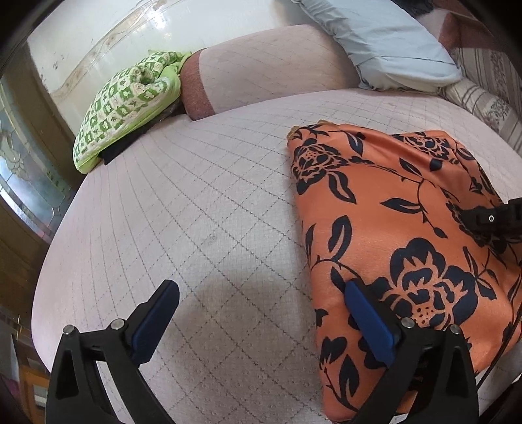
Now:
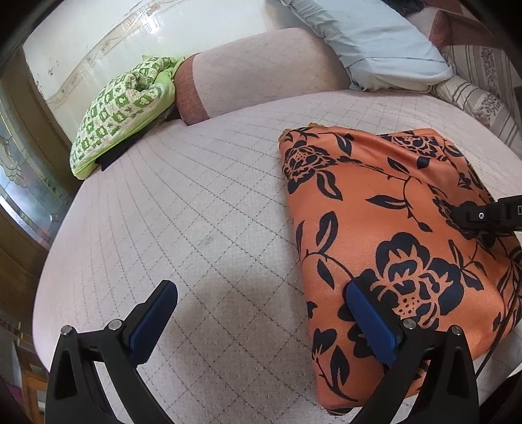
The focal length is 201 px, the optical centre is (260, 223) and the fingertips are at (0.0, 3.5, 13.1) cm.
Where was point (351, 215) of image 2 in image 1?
[366, 219]
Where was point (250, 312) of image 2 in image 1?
[254, 317]
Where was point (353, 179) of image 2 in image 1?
[366, 181]
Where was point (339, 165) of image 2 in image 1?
[351, 166]
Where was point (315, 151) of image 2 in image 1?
[326, 150]
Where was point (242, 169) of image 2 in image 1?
[248, 165]
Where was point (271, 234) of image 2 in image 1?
[279, 235]
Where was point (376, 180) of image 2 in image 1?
[390, 182]
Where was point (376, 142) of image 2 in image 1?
[388, 142]
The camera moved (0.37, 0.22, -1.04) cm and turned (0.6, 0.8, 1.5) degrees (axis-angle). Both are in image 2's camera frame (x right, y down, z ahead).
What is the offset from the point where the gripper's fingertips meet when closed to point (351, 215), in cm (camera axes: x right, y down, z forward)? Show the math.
Same point in image 1: (366, 219)
Lens distortion: too large to triangulate
Depth ≈ 12.6 cm
Right of the camera ≈ 6.2 cm
Down from the camera ≈ -0.6 cm
Offset = (right, down, depth) − fingertips = (6.2, -0.6, 12.6) − (0.0, 3.5, 13.1) = (6.2, -4.1, -0.5) cm
Is that point where the fingertips would close? no
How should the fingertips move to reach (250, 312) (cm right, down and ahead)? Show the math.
Same point in image 1: (254, 317)
Lens distortion: small
Corrected for the turn = (254, 317) rotated by (-0.6, -0.8, -1.5) degrees = (254, 320)
Parallax in y = 320 − 312 = 8 px, too small to triangulate
Depth ≈ 15.7 cm
Right of the camera ≈ -0.8 cm
Down from the camera ≈ 7.4 cm
Offset = (right, down, depth) − fingertips = (-0.8, 7.4, 15.7) − (0.0, 3.5, 13.1) = (-0.8, 3.9, 2.6) cm
Is that point where the fingertips would close? no
